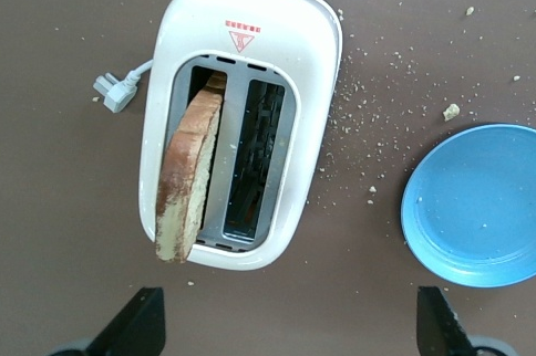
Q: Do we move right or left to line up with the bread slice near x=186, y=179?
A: left
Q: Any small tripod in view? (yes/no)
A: no
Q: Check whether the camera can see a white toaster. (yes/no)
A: yes
